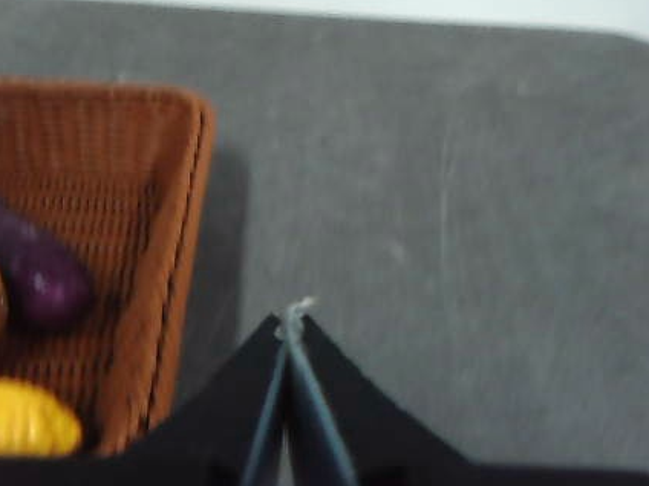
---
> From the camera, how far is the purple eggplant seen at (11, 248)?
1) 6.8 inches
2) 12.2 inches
2) 12.2 inches
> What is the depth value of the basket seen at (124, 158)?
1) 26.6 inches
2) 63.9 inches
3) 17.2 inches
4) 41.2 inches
3) 17.2 inches
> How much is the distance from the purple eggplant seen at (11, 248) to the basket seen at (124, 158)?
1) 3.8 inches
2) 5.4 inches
2) 5.4 inches
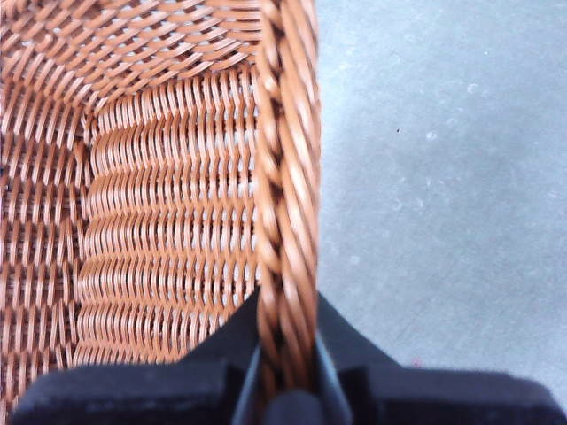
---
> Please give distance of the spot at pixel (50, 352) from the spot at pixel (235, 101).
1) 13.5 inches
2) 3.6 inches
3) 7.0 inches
3) 7.0 inches
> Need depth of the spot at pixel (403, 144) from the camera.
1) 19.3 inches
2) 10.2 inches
1) 19.3 inches
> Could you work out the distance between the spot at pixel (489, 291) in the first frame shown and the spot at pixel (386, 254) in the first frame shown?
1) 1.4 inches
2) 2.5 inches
2) 2.5 inches
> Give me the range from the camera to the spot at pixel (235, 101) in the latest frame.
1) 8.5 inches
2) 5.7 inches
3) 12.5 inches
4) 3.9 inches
1) 8.5 inches
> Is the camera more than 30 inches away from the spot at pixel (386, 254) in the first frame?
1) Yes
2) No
2) No
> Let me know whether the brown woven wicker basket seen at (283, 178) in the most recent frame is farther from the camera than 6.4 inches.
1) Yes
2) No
2) No
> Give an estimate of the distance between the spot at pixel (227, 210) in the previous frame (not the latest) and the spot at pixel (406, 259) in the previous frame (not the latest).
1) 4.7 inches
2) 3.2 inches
1) 4.7 inches
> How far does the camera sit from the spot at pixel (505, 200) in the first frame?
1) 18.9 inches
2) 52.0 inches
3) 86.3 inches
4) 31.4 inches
1) 18.9 inches
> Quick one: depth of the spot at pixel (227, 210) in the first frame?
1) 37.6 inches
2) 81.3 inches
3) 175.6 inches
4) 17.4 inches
4) 17.4 inches
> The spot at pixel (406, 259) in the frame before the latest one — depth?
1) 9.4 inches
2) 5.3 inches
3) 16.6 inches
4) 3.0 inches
3) 16.6 inches
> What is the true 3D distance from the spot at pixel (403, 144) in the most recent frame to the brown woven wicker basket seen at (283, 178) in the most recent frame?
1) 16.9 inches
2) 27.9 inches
1) 16.9 inches
